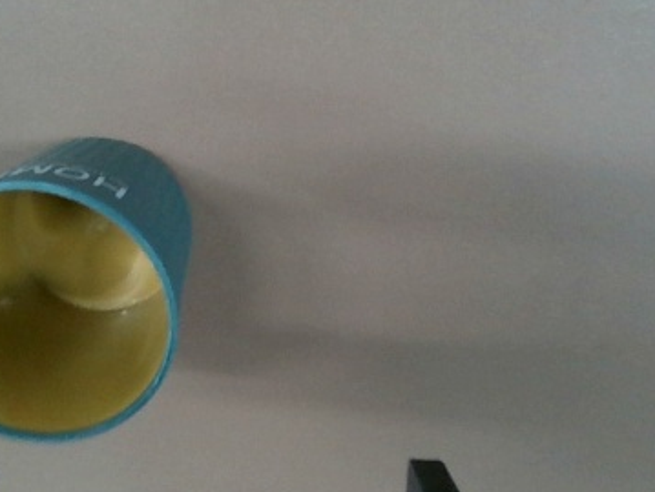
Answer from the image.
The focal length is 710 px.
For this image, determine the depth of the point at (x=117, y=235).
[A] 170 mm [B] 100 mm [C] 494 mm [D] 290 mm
D
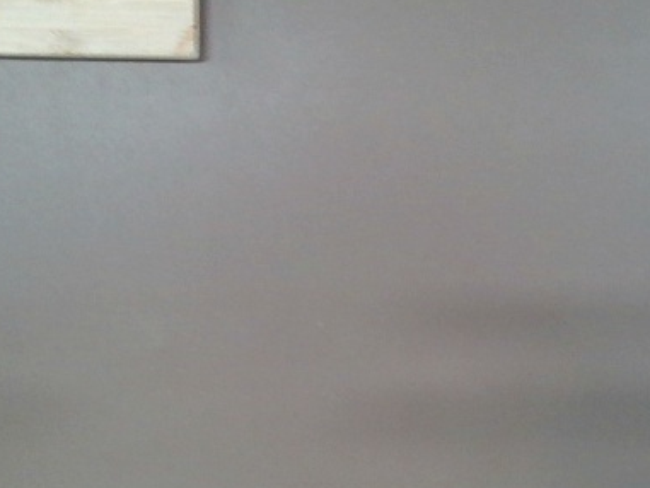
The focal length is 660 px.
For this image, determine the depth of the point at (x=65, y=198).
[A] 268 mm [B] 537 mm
B
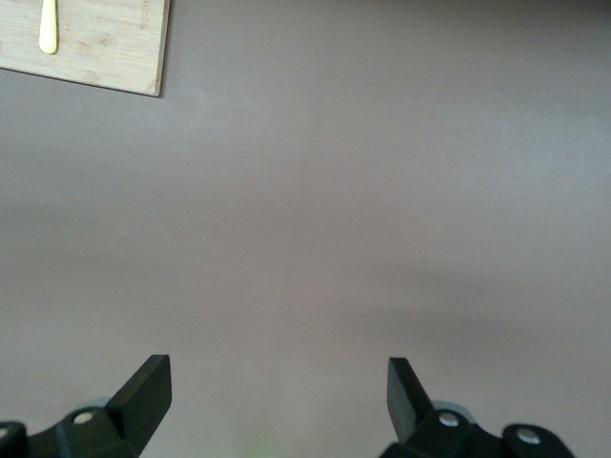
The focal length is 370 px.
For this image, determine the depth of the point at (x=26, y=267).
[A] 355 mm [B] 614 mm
B
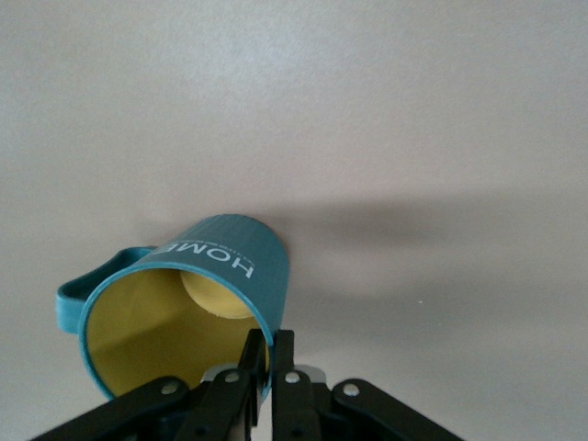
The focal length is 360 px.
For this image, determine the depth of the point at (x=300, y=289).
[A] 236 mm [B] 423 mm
A
